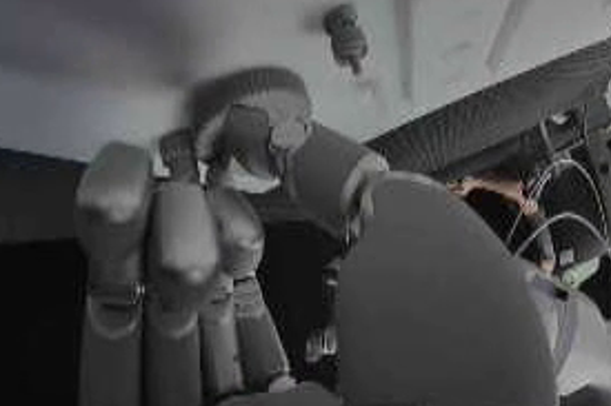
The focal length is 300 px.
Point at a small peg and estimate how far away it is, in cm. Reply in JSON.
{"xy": [347, 32], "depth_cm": 10.1}
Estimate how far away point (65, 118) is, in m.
0.10
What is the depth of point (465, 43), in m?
0.14
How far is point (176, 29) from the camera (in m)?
0.09
